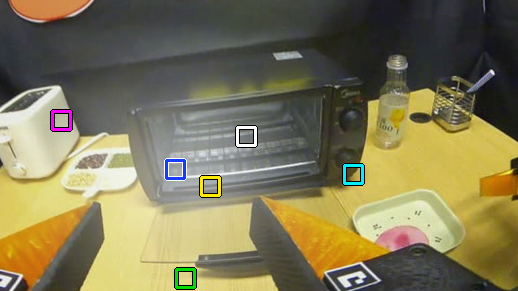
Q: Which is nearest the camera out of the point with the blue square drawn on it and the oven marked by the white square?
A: The point with the blue square drawn on it
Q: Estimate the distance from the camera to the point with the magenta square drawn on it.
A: 579 millimetres
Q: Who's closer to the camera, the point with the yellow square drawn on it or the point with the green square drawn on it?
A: The point with the green square drawn on it
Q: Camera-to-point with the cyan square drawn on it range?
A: 516 millimetres
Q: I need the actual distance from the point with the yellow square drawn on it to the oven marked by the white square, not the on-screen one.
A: 146 millimetres
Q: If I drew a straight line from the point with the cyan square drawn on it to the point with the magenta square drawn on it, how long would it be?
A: 600 millimetres
